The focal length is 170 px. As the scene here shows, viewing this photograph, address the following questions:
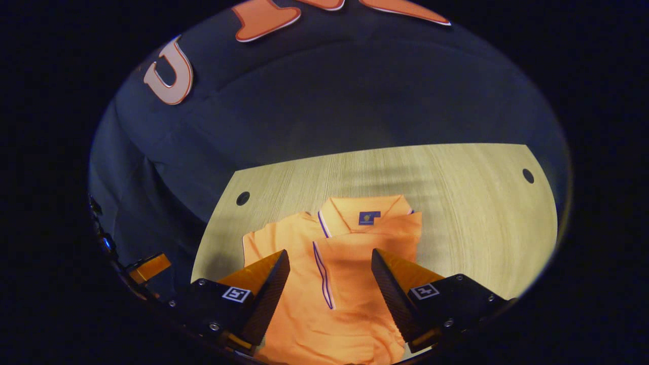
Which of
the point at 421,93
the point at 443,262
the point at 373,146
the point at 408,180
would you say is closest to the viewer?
the point at 443,262

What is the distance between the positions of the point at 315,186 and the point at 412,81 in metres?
0.327

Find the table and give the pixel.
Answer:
[471,203]

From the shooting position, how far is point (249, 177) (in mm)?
497

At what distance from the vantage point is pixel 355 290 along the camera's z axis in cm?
19.3

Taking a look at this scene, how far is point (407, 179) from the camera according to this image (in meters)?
0.308

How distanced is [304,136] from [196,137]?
351mm

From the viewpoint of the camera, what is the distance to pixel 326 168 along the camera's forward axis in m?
0.407

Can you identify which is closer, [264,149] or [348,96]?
[348,96]

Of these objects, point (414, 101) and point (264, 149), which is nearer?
point (414, 101)

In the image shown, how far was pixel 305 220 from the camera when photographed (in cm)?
32.1

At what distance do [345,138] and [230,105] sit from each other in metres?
0.291

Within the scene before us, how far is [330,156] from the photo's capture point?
0.430 m

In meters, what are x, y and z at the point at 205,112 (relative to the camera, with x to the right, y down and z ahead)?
(-0.315, -0.220, 0.295)

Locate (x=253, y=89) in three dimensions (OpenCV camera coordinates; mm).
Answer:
(-143, -221, 248)

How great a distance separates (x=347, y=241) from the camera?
252 millimetres

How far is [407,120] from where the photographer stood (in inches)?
11.07

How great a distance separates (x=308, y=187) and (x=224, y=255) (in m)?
0.300

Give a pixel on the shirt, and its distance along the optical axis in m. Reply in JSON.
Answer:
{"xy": [324, 304], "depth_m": 0.187}
